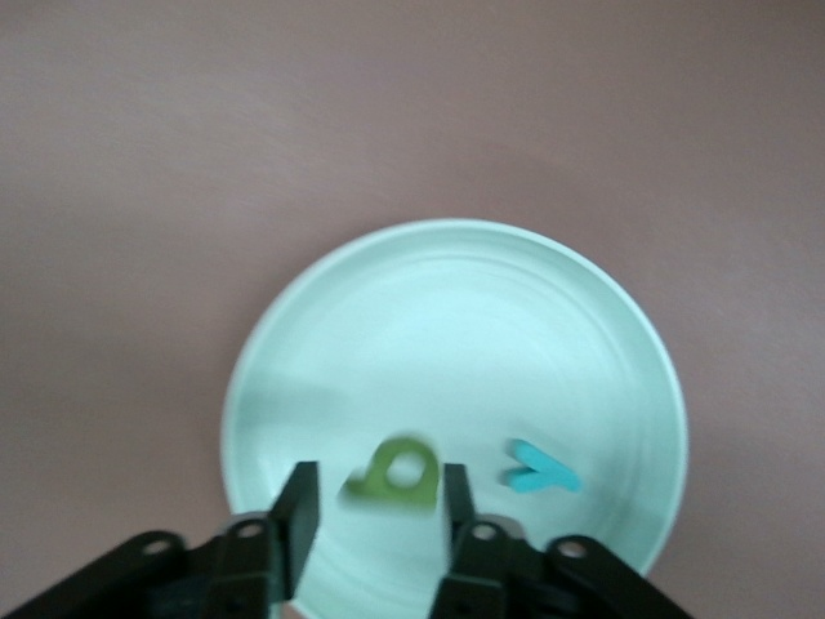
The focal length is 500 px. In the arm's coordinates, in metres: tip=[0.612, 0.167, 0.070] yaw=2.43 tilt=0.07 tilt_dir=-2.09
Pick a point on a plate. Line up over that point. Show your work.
Plate: pixel (451, 323)
Going straight down, the gripper lands at: (388, 461)
Gap right in the image ≈ 0.028 m
Gap up in the image ≈ 0.050 m
Image right, in the arm's axes = (cos(yaw), sin(yaw)) = (cos(2.43), sin(2.43)) = (-0.757, 0.653)
Image up, in the arm's axes = (-sin(yaw), cos(yaw)) = (-0.653, -0.757)
Move = gap right · image right + gap up · image up = 0.028 · (-0.757, 0.653) + 0.050 · (-0.653, -0.757) = (-0.054, -0.020) m
Target = tip + move = (0.612, 0.167) + (-0.054, -0.020) = (0.558, 0.147) m
Length of the move = √((-0.054)² + (-0.020)²) = 0.058 m
Lined up before moving (within 0.02 m)? 0.058 ≥ 0.02, so no
